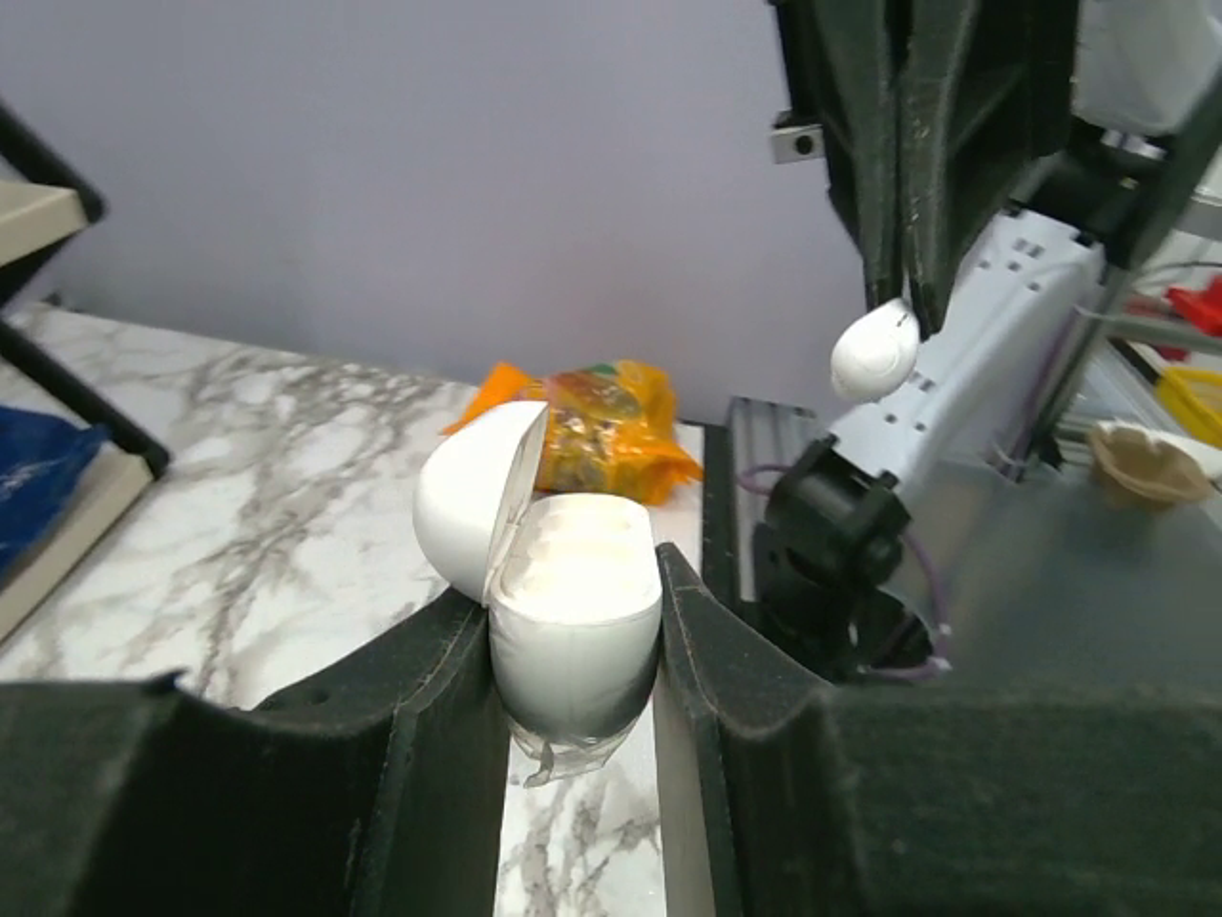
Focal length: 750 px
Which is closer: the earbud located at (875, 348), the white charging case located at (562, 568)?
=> the white charging case
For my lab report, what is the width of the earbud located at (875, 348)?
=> 2.0 centimeters
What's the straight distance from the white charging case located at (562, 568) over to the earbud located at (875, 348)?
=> 8.3 centimeters
